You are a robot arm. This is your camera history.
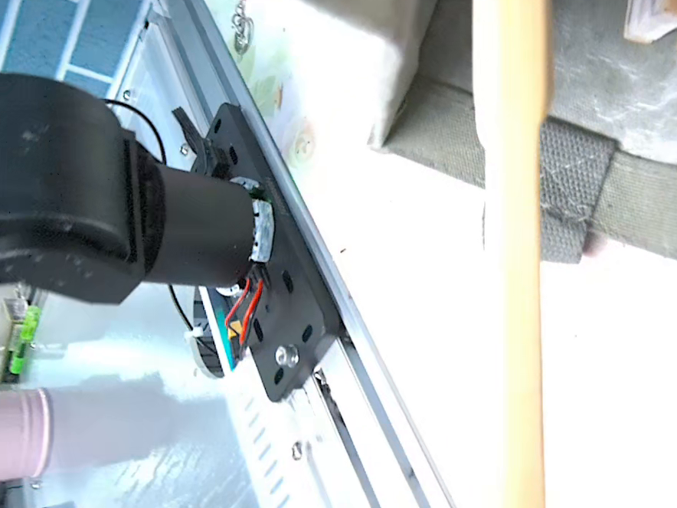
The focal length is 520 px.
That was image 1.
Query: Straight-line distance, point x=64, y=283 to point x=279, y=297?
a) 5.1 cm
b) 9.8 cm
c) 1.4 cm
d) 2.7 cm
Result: b
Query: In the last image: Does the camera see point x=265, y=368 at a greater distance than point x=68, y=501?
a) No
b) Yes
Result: a
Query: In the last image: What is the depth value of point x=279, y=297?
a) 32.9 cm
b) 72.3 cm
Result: a
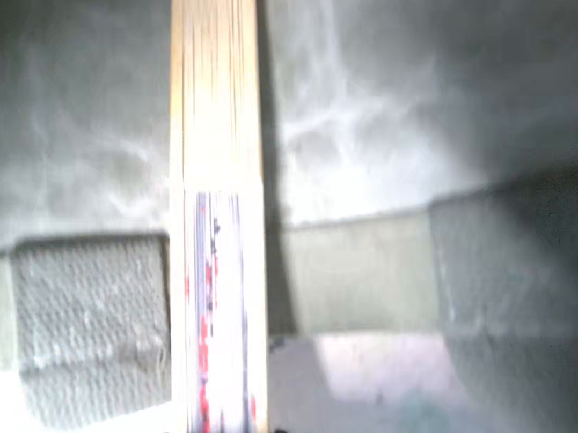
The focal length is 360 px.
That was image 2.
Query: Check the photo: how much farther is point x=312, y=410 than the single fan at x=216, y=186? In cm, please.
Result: 2.2 cm
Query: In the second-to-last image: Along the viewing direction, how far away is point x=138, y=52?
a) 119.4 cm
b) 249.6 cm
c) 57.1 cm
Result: c
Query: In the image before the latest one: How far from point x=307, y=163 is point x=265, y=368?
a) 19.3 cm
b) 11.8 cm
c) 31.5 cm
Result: b
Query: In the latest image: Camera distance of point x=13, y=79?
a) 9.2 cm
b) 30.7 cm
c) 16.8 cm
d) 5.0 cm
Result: a
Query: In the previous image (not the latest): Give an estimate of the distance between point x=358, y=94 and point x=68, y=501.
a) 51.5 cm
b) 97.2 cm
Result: a
